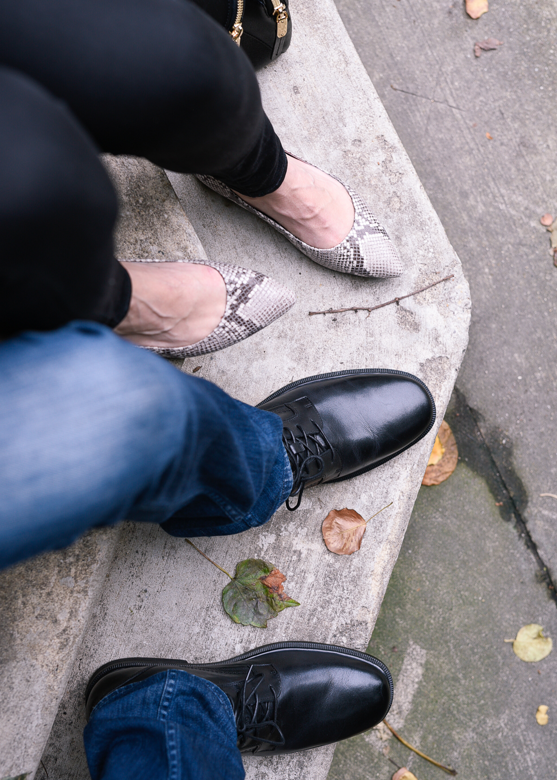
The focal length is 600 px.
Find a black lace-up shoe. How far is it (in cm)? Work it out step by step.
Position in the image: (279, 691)
Opposite edges: (89, 679), (392, 700)
Apparent size = √((392 - 89)² + (700 - 679)²) = 304 px
Physical size ≈ 29.4 cm
Depth = focal length · physical size / apparent size = 600 · 29.4 / 304 = 58.0 cm
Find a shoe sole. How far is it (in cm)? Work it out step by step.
Position in the image: (240, 658)
Opposite edges: (94, 672), (377, 658)
Apparent size = √((377 - 94)² + (672 - 658)²) = 283 px
Physical size ≈ 27.7 cm
Depth = focal length · physical size / apparent size = 600 · 27.7 / 283 = 58.7 cm
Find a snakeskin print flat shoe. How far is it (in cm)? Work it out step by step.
Position in the image: (349, 250)
Opposite edges: (196, 177), (401, 264)
Apparent size = √((401 - 196)² + (264 - 177)²) = 223 px
Physical size ≈ 23.2 cm
Depth = focal length · physical size / apparent size = 600 · 23.2 / 223 = 62.4 cm
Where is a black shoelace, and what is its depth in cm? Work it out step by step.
Position in the image: (304, 458)
Opposite edges: (292, 511), (312, 419)
Apparent size = √((312 - 292)² + (511 - 419)²) = 94 px
Physical size ≈ 9.2 cm
Depth = focal length · physical size / apparent size = 600 · 9.2 / 94 = 58.7 cm
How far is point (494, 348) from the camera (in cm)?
72.8
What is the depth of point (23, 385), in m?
0.338
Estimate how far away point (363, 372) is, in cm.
64.0
